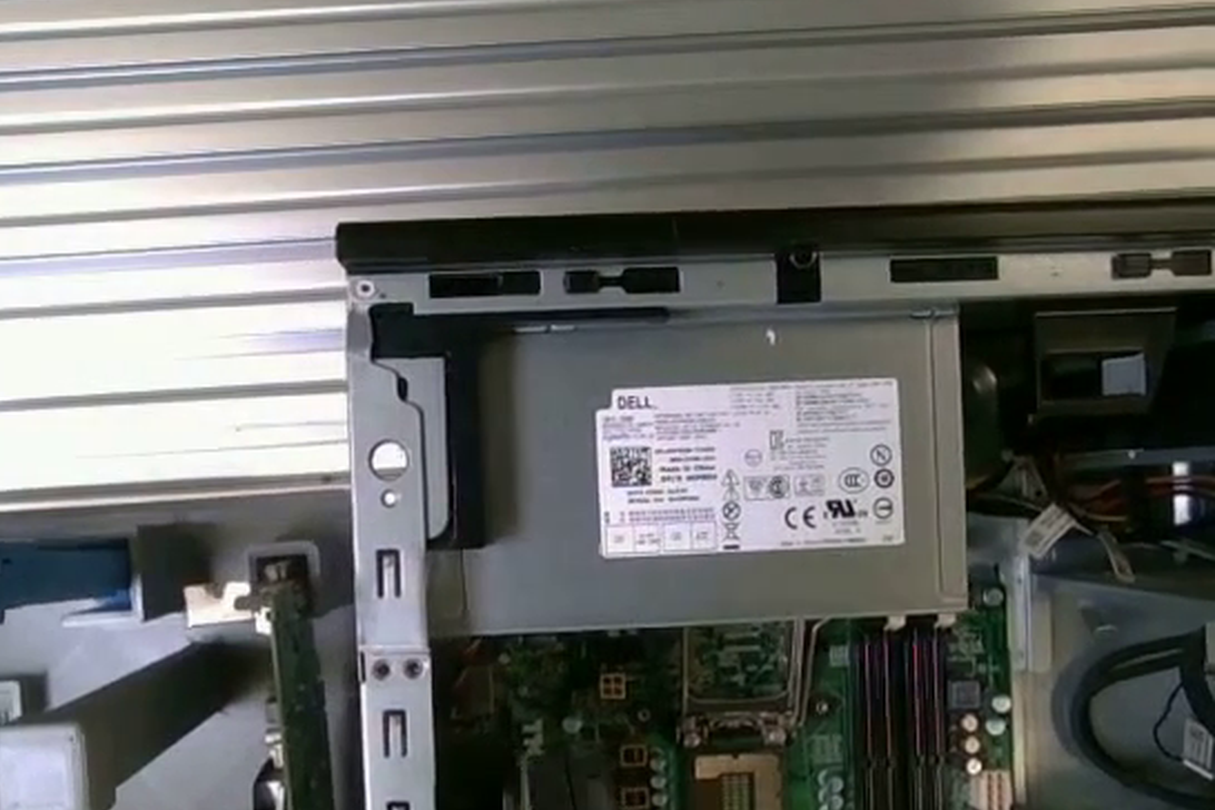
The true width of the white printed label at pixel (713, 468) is 4.2 cm.
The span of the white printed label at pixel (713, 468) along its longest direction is 7.7 cm.
